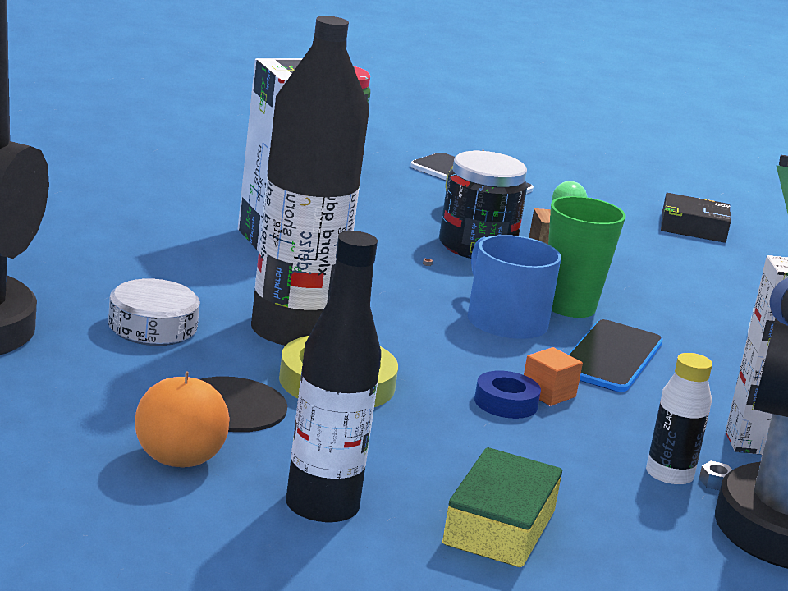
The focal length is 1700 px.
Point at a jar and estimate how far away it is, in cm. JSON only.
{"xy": [482, 199], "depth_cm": 187.5}
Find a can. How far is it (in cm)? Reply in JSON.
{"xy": [153, 312], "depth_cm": 158.4}
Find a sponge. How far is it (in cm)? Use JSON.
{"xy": [502, 506], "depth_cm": 132.5}
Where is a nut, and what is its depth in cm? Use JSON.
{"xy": [713, 474], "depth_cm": 148.1}
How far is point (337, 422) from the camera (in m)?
1.313
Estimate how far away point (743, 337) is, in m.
1.804
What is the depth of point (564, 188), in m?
2.060
